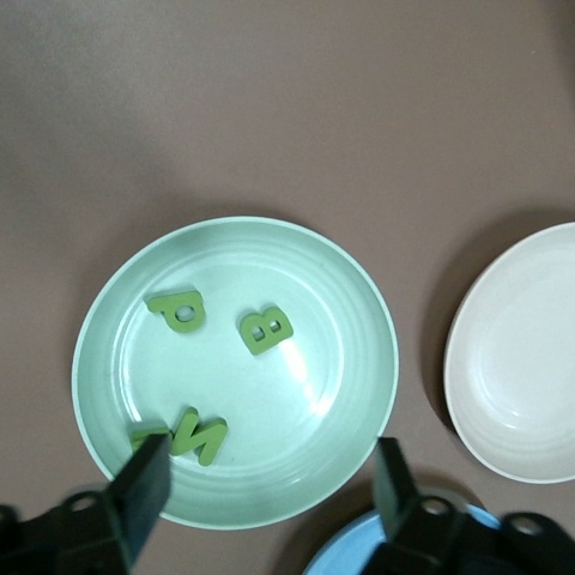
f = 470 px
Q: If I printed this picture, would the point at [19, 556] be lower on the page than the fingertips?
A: yes
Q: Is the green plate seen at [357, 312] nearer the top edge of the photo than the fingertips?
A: yes
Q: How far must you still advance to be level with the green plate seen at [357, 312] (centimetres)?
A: about 14.0 centimetres
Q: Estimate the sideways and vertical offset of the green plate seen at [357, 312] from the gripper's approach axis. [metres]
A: right: 0.046 metres, up: 0.038 metres
